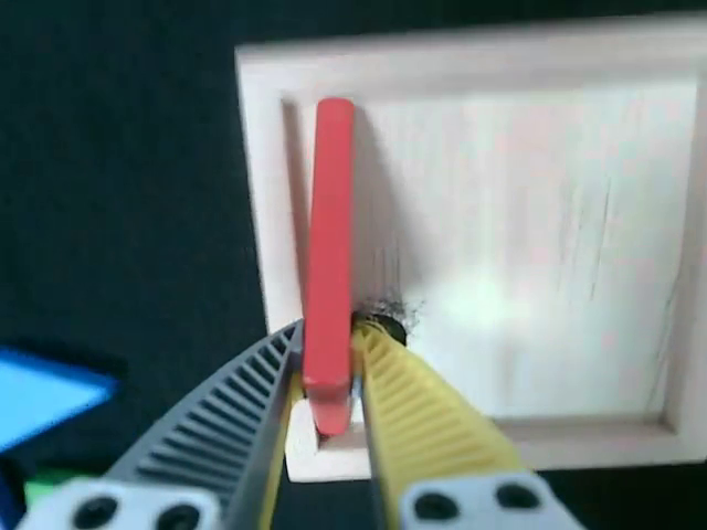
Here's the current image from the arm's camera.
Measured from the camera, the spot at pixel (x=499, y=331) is 13.1 centimetres away.
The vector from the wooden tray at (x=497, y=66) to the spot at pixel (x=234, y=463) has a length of 9.6 centimetres.
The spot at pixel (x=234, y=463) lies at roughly 8.2 centimetres from the camera.
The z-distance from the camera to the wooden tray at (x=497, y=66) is 11.1 centimetres.
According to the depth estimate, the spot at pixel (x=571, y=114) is 11.4 centimetres from the camera.
